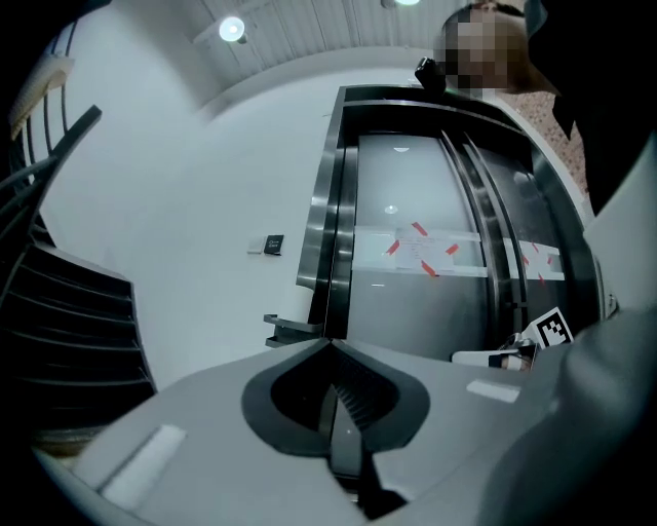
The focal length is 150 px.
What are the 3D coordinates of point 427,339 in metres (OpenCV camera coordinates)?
(0.443, 0.344, 0.579)

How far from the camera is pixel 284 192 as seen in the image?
0.76 m

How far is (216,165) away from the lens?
109.0 cm

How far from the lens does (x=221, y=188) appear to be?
92.6 cm

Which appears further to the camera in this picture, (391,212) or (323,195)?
(391,212)

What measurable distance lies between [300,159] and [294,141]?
0.27 m

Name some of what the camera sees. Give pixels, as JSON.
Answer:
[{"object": "holder", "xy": [290, 330]}]

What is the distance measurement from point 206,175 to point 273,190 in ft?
3.06

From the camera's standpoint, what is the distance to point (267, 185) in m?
0.81

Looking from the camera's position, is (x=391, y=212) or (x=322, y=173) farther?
(x=391, y=212)

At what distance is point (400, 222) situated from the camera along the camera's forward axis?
0.77 meters

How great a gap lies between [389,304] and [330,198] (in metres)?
0.55

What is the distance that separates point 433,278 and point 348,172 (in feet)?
2.73

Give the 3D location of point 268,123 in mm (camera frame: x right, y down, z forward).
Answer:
(-583, -1360, 1160)

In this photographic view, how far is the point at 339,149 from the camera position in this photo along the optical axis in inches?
31.97

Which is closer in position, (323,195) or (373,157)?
(323,195)

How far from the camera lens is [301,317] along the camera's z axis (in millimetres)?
434

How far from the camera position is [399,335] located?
0.62 metres
